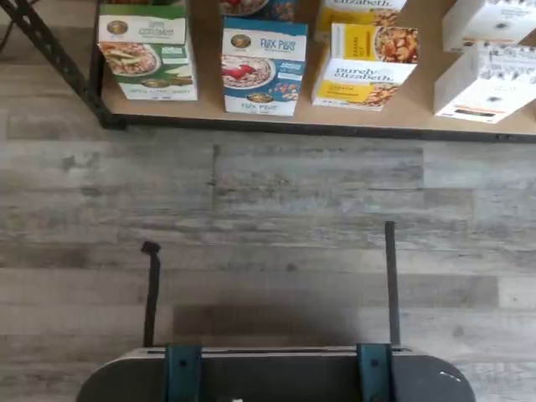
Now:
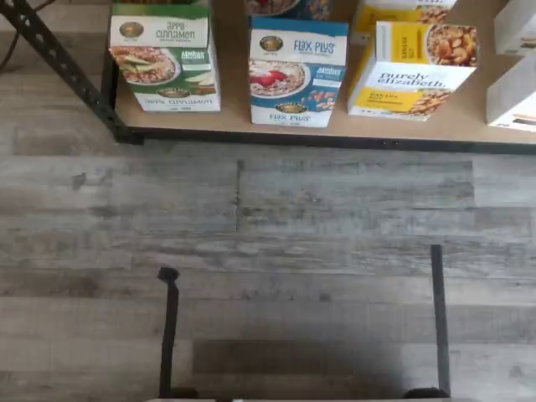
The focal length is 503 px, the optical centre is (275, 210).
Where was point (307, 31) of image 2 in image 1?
[272, 31]
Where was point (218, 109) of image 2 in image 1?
[195, 98]
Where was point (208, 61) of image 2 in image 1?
[185, 56]
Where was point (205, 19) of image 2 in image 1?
[183, 19]
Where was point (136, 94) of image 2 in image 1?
[120, 84]
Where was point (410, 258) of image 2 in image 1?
[367, 233]
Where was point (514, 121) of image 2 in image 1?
[456, 111]
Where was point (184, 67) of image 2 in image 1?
[164, 60]
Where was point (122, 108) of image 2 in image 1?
[108, 96]
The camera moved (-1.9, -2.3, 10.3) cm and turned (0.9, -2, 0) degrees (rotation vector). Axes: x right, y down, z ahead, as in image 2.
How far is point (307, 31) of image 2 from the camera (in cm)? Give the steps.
Match in image 1: (272, 31)
Lens distortion: small
With the camera's turn undone = (272, 31) rotated by (-0.9, 2, 0) degrees = (290, 40)
Disparity in x = 290 − 307 = -17 px
Pixels from centre = 290 − 275 = 15 px
Depth = (focal length × move right − pixels from centre × move ahead) ÷ disparity = (503 × (-1.9) − 15 × 10.3) ÷ (-17) = (-955.7 − 154.5) ÷ (-17) = -1110.2 ÷ (-17) = 65.3 cm
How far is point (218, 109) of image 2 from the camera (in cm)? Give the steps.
Match in image 1: (195, 98)
Lens distortion: small
With the camera's turn undone = (195, 98) rotated by (-0.9, 2, 0) degrees = (213, 107)
Disparity in x = 213 − 218 = -5 px, too small to triangulate
Depth by eye ≈ 82.3 cm
